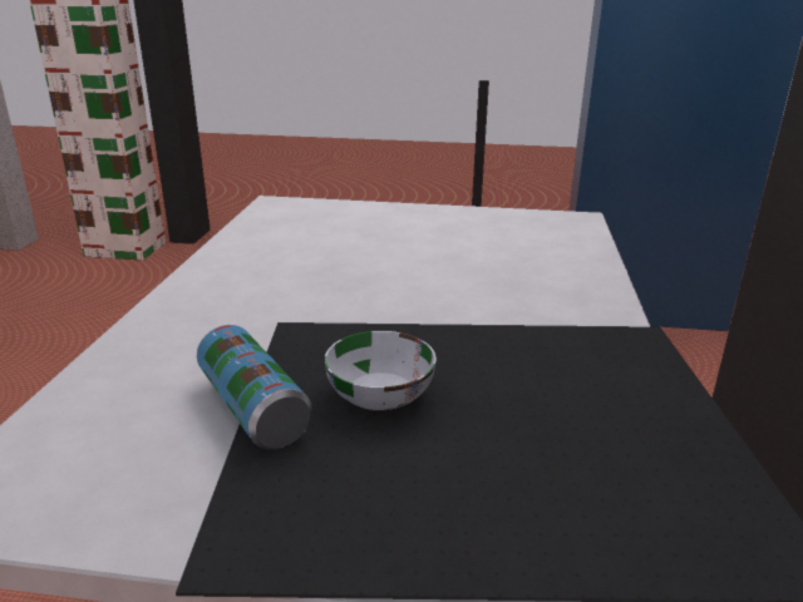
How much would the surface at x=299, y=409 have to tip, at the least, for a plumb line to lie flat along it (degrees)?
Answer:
0
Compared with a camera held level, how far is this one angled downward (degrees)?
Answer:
26
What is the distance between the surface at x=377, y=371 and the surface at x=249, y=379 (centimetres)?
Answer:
14
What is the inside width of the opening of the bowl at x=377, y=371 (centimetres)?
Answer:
9
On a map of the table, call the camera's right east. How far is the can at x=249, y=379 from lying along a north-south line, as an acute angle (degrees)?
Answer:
33
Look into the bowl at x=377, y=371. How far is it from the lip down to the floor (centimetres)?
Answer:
3
